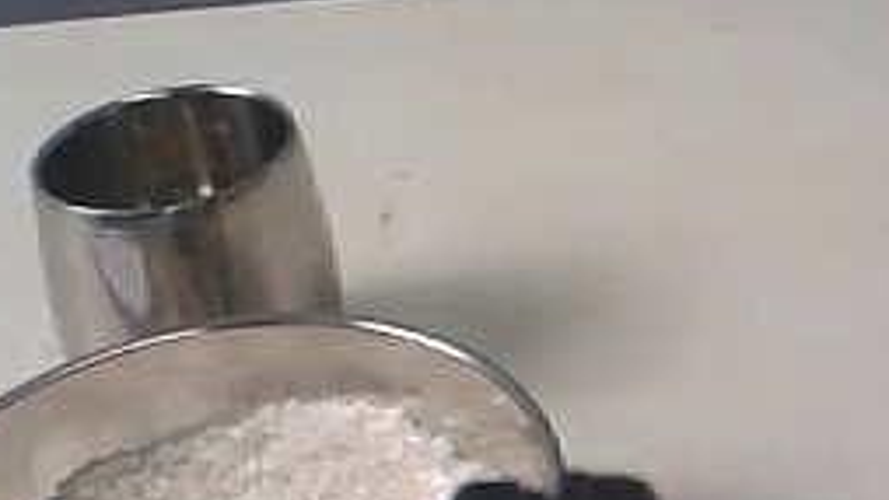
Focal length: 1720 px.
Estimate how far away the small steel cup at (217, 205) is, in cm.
41.8
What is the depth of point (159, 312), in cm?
42.2
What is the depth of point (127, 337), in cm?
43.0
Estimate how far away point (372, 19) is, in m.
0.69
